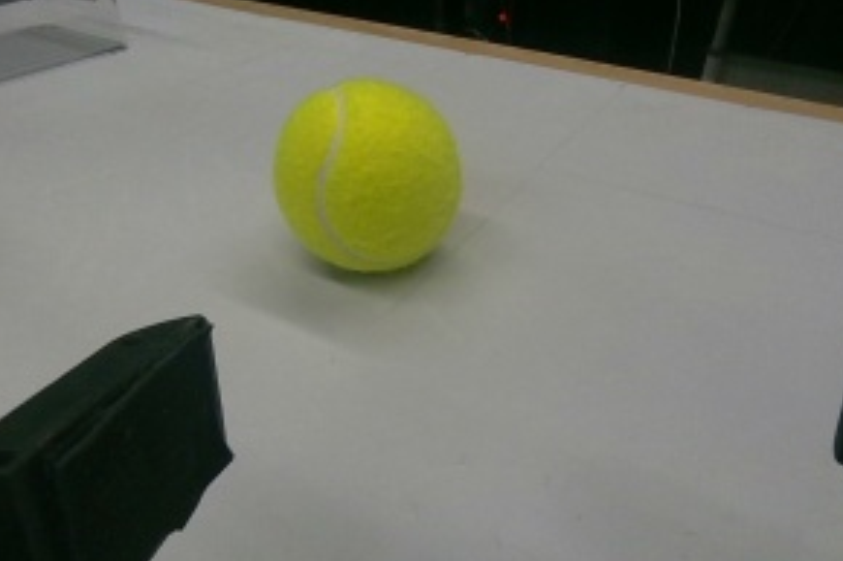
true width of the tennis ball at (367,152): 0.061 meters
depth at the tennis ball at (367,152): 0.195 meters
